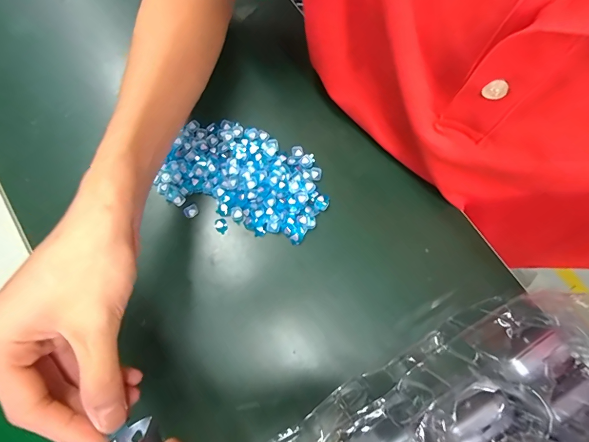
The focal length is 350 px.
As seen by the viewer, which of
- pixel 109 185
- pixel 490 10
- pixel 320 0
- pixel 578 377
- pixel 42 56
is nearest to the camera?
pixel 490 10

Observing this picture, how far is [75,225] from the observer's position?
0.181 meters

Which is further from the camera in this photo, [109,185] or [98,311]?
[109,185]

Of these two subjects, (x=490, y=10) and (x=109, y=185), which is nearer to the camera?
(x=490, y=10)

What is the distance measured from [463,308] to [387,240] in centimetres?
9.5

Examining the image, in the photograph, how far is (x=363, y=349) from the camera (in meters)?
0.319

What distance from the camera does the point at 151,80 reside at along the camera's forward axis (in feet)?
0.762

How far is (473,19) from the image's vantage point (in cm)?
17.1

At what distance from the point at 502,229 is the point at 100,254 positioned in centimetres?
31.1

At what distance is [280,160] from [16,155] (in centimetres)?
25.6

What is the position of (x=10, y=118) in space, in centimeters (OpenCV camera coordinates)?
(-28.1, -10.2, 32.5)

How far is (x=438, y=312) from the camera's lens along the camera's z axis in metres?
0.308

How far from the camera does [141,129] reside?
21.8 cm

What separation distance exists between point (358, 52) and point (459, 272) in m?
0.208

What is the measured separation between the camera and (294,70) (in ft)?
1.262

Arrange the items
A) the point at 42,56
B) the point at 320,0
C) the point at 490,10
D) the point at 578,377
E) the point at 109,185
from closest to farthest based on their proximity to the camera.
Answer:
1. the point at 490,10
2. the point at 109,185
3. the point at 320,0
4. the point at 578,377
5. the point at 42,56

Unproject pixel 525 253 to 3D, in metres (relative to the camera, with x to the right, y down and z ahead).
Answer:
(0.189, 0.027, 0.302)

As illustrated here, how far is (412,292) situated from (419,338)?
0.143ft

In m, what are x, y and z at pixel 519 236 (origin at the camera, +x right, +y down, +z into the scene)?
(0.184, 0.013, 0.301)

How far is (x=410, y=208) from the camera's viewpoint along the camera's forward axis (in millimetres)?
373

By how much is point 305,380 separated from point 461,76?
0.870ft

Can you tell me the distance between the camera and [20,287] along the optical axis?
16.5 cm

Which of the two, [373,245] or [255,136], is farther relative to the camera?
[373,245]
